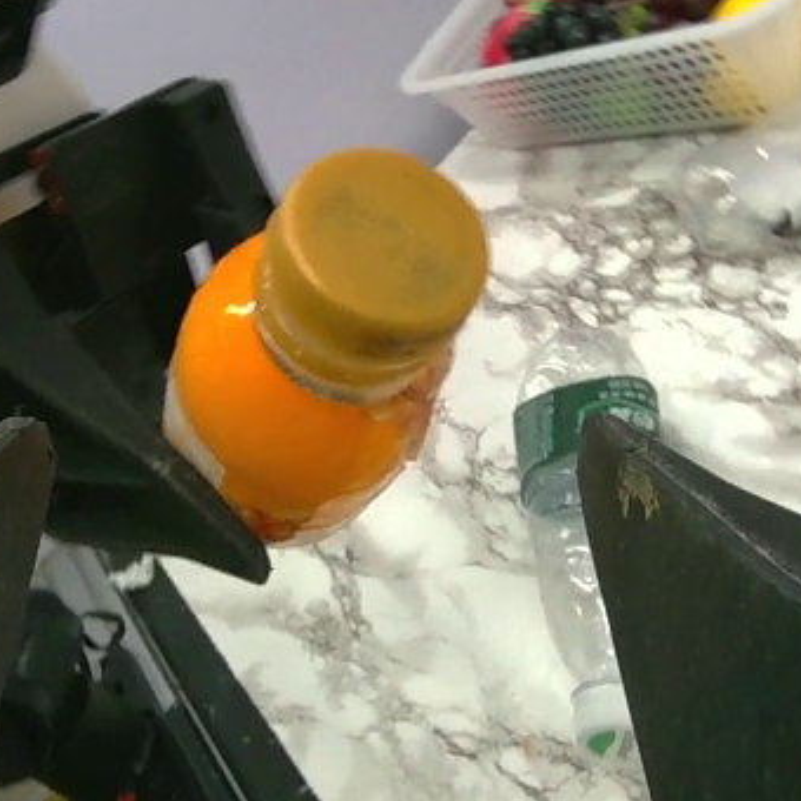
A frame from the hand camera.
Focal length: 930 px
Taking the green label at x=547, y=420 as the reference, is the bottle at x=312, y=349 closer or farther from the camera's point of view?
closer
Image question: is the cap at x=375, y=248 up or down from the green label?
up
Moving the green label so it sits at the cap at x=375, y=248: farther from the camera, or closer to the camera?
closer
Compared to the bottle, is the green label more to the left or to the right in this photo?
right
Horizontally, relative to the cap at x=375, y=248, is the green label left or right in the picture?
right
